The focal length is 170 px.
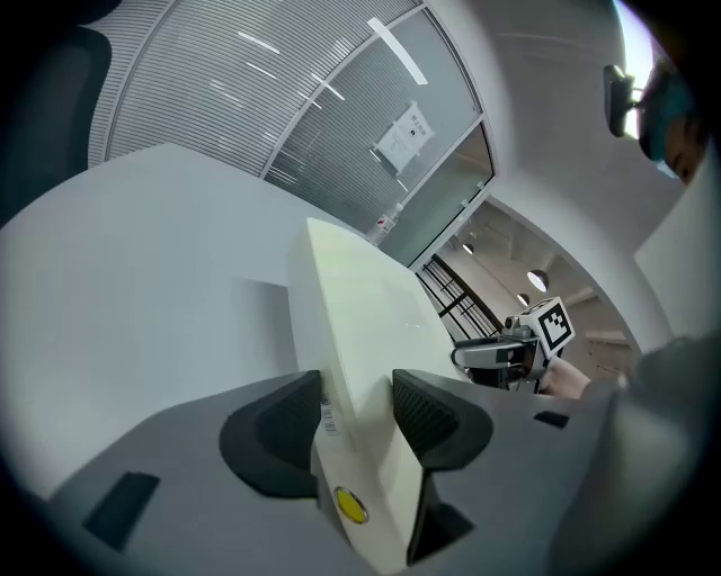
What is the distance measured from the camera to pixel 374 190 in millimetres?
1262

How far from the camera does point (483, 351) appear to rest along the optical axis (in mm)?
199

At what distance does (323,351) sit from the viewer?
4.17 inches

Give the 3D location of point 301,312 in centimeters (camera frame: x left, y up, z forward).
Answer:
(4.4, -1.8, 12.7)

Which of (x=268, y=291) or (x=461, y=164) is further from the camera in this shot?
(x=461, y=164)

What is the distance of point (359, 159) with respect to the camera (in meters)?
1.037

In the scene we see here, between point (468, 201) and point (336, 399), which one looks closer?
point (336, 399)

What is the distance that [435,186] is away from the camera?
1.595 metres

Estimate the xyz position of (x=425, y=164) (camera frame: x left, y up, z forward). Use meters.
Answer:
(-0.576, 1.074, 1.225)

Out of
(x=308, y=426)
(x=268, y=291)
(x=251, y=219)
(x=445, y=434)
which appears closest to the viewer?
(x=445, y=434)

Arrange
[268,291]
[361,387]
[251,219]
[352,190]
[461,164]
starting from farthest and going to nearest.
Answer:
[461,164] > [352,190] > [251,219] > [268,291] > [361,387]

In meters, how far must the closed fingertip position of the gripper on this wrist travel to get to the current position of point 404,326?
0.057

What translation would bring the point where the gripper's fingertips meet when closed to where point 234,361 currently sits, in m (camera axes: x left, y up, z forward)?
(0.117, -0.011, 0.013)

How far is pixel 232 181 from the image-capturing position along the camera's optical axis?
0.359 metres

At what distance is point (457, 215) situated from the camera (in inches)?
74.62

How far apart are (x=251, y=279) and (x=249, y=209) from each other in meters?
0.227

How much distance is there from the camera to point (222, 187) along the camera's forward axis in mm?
306

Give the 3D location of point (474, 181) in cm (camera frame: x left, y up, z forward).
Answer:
(-145.7, 134.5, 168.0)

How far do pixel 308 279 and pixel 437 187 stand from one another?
207.3 centimetres

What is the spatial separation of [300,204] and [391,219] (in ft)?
1.187

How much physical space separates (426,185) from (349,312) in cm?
193.8

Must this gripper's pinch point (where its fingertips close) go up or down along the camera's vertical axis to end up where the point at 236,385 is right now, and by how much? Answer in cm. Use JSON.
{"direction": "down", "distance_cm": 2.7}

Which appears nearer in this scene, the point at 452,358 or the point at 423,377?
the point at 423,377

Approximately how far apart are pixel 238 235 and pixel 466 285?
2.348 meters

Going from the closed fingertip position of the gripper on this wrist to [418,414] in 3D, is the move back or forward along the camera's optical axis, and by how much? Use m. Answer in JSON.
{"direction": "back", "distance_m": 0.041}

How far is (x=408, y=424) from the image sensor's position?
76 mm

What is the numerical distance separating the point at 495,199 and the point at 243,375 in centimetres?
284.8
